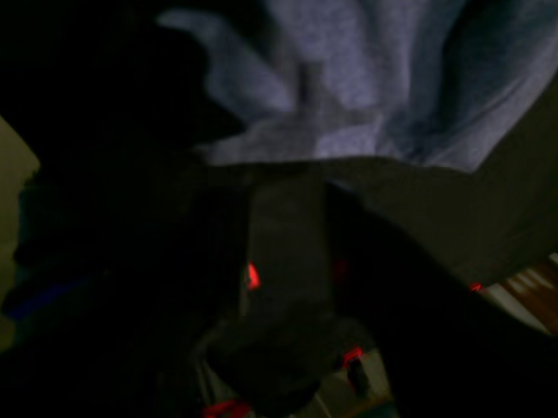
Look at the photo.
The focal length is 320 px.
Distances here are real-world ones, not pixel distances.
The straight-line distance between the point at [296, 338] and the point at [301, 263] is 5.6 in.
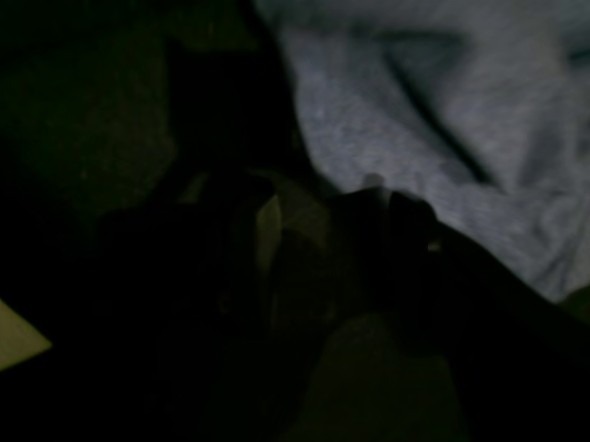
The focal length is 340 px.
The straight-line distance between the point at [440, 171] and the point at [506, 36] is 2.3 in.
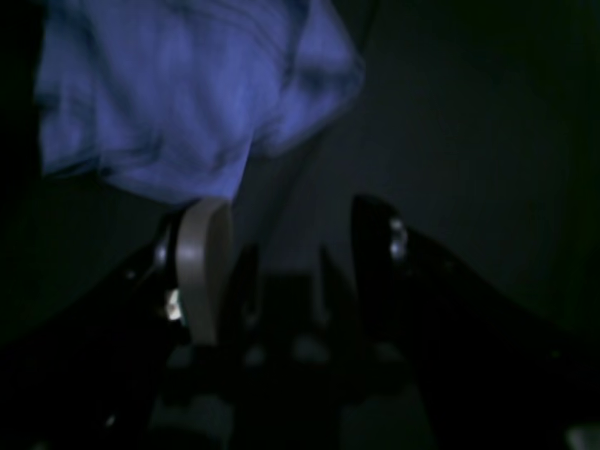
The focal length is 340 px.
The straight-line distance between the point at [87, 226] and the point at [104, 225] is 0.4 in.
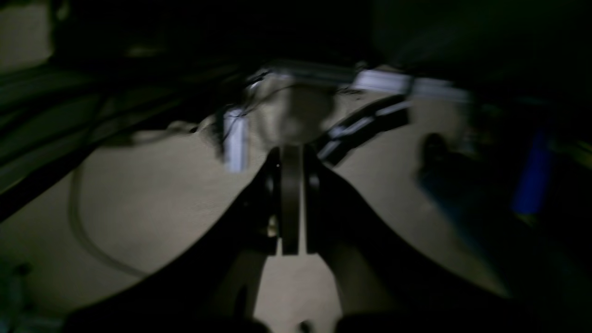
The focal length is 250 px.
The straight-line distance between the point at [46, 219] and the point at [200, 195] is 5.3 in.
